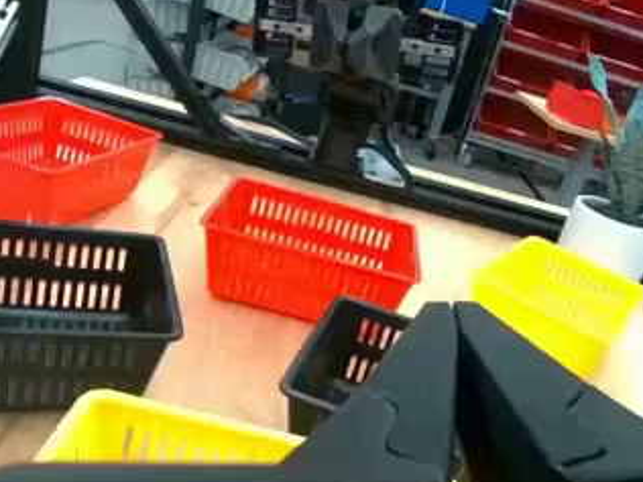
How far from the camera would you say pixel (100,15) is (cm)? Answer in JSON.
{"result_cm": 496.7}
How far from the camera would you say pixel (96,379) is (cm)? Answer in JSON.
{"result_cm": 31.8}
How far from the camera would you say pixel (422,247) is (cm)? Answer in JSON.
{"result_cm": 64.5}
